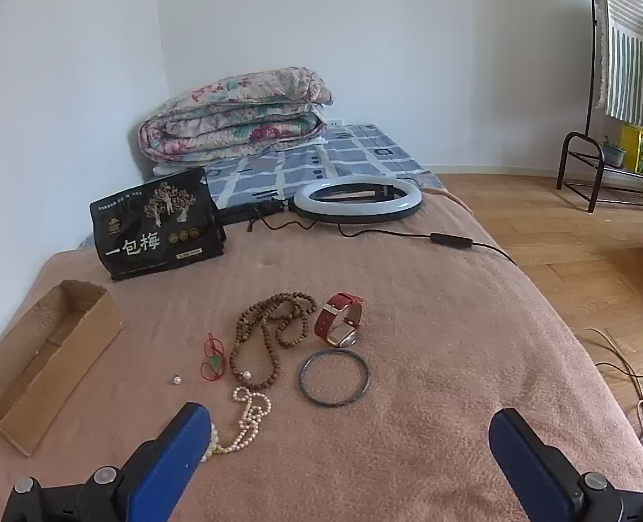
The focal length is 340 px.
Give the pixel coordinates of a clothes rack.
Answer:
(639,92)

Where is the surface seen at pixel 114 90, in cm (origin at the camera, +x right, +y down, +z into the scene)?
(-78.2, -66.9, 97.2)

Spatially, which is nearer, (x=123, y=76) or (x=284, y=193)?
(x=284, y=193)

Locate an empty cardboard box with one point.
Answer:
(43, 365)

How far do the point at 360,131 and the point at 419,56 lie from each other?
1.875 feet

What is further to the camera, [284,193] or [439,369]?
[284,193]

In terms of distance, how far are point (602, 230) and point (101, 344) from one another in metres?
1.82

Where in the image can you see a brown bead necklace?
[263,333]

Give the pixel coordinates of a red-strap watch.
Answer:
(338, 320)

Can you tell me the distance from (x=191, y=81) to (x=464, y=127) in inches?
57.73

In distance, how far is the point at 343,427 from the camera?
10.63 inches

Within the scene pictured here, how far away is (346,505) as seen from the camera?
207 mm

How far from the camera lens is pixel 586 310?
30.53 inches

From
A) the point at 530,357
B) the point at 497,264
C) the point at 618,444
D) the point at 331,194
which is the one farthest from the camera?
the point at 331,194

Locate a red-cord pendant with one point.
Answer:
(213, 359)

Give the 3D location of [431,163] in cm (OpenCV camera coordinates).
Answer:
(60.8, -56.5, 178.1)

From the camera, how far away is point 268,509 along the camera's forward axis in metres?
0.21

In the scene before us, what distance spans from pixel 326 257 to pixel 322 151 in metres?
0.73

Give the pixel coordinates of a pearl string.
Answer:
(249, 417)

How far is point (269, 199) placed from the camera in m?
0.79

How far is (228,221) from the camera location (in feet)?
2.18

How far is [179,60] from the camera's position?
1382mm

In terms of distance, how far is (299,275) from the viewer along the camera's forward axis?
481 mm
